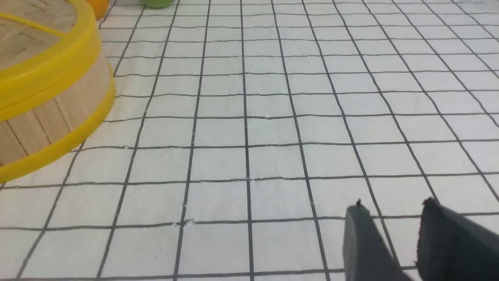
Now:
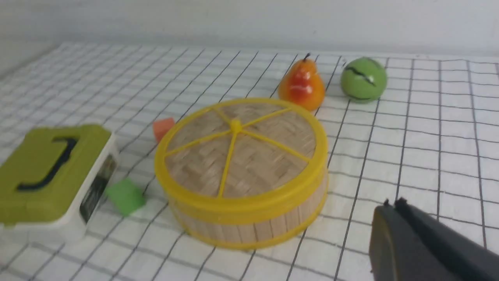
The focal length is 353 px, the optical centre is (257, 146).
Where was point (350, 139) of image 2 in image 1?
[145, 41]
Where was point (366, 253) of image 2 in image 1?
[165, 147]
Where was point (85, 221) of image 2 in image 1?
out of view
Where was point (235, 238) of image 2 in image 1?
out of view
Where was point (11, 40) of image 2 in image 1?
out of view
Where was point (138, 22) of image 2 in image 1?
out of view
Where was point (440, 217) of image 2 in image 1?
[247, 96]
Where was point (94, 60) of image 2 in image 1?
out of view
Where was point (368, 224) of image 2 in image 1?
[168, 117]
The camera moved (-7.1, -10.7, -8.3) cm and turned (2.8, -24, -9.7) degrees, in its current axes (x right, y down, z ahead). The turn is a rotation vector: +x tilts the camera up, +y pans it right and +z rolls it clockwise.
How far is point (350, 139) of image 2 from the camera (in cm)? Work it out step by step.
In image 1: (145, 41)
Lens distortion: small
Corrected for the turn = (145, 41) rotated by (-2.8, 24, 9.7) degrees = (313, 58)
Parallax in y = 58 - 139 = -81 px
Pixels from centre = 58 - 146 = -88 px
Depth = (focal length * move down - pixels from centre * move ahead) / parallax = (353 * (-10.7) - (-88) * (-8.3)) / (-81) = (-3777.1 - 730.4) / (-81) = -4507.5 / (-81) = 55.6 cm
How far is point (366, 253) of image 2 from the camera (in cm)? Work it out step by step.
In image 1: (165, 147)
Lens distortion: small
Corrected for the turn = (165, 147) rotated by (-2.8, 24, 9.7) degrees = (314, 162)
Parallax in y = 162 - 253 = -91 px
Pixels from centre = 162 - 146 = 16 px
Depth = (focal length * move down - pixels from centre * move ahead) / parallax = (353 * (-10.7) - 16 * (-8.3)) / (-91) = (-3777.1 - (-132.8)) / (-91) = -3644.3 / (-91) = 40.0 cm
